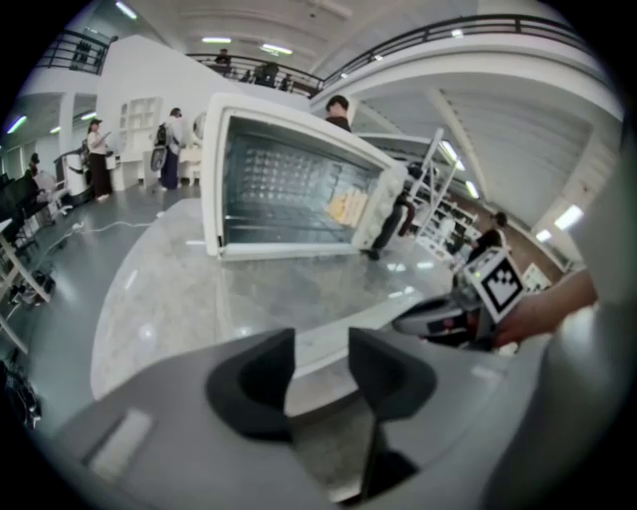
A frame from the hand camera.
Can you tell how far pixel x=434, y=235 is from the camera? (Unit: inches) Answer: roughly 155.8 in
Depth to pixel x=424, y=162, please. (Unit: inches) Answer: roughly 43.5 in
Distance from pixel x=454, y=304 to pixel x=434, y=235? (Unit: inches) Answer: roughly 202.4 in
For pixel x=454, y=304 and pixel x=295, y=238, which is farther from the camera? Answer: pixel x=295, y=238
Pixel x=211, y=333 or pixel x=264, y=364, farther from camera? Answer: pixel x=211, y=333
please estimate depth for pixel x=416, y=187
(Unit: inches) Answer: roughly 48.6 in
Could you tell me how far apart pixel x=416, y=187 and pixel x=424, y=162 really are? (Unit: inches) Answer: roughly 10.0 in
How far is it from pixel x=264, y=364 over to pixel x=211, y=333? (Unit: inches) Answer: roughly 6.1 in
